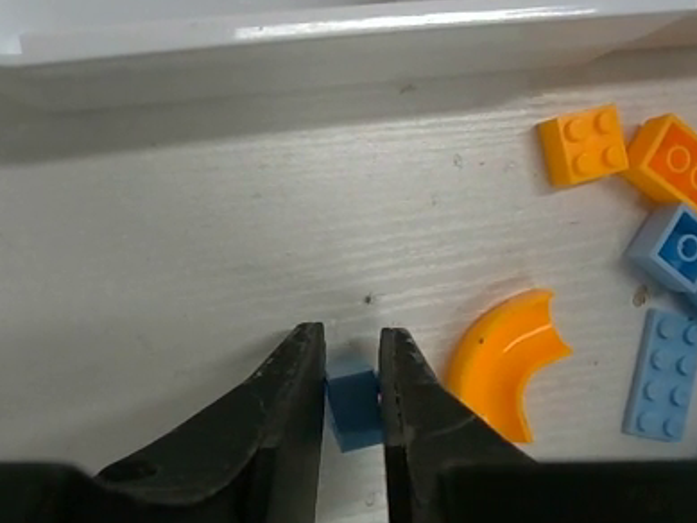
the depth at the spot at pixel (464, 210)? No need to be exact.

The camera is 6 in from the spot at pixel (464, 210).

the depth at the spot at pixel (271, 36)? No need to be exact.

The camera is 4 in from the spot at pixel (271, 36).

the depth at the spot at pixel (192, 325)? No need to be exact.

The camera is 6 in from the spot at pixel (192, 325).

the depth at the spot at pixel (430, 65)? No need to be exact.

The camera is 6 in from the spot at pixel (430, 65).

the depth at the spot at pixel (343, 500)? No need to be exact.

The camera is 6 in from the spot at pixel (343, 500).

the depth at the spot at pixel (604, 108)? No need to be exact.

The camera is 6 in from the spot at pixel (604, 108).

